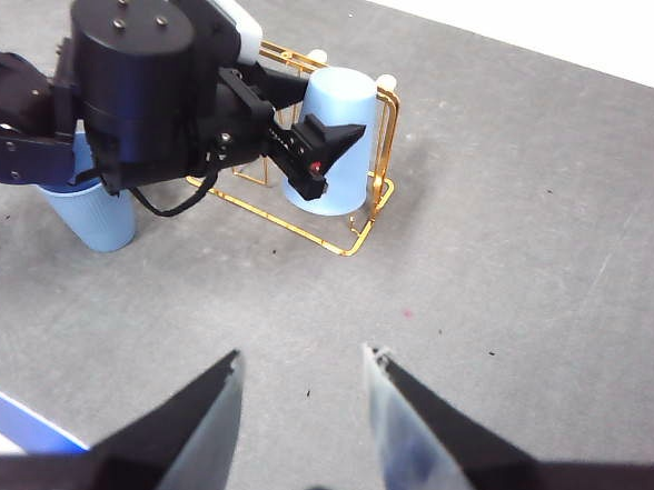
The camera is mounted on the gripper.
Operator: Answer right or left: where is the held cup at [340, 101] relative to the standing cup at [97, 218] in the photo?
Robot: Right
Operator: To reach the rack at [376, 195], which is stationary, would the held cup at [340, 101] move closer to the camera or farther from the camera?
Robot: Farther
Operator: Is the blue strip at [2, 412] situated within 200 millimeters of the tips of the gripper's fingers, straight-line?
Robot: No
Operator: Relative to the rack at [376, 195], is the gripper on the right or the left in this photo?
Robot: Left
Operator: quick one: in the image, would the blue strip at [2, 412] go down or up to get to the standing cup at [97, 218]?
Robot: Up
